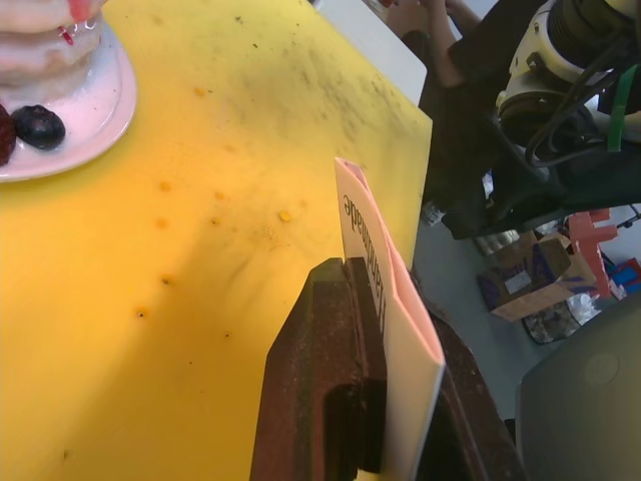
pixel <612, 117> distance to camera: 284 mm
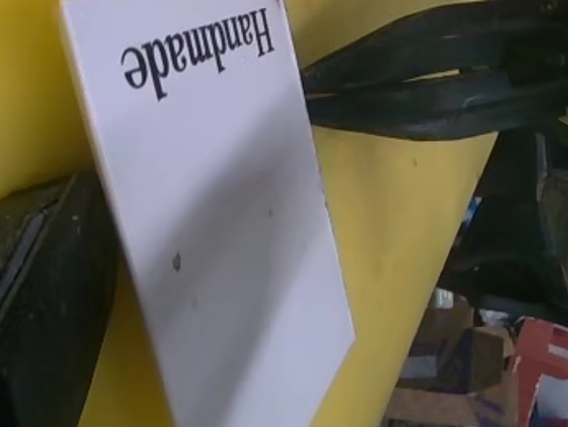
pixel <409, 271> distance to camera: 209 mm
